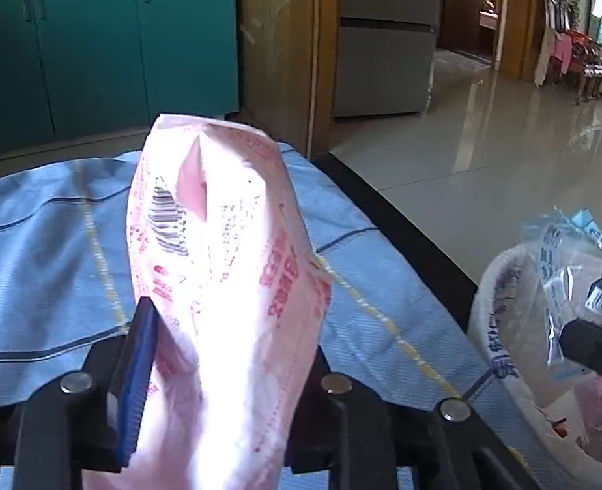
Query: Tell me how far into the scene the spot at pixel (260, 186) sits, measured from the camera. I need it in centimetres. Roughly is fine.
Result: 8 centimeters
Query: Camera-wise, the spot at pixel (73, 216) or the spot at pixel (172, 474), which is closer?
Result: the spot at pixel (172, 474)
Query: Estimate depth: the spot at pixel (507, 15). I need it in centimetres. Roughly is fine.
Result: 328 centimeters
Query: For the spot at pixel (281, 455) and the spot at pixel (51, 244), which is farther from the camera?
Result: the spot at pixel (51, 244)
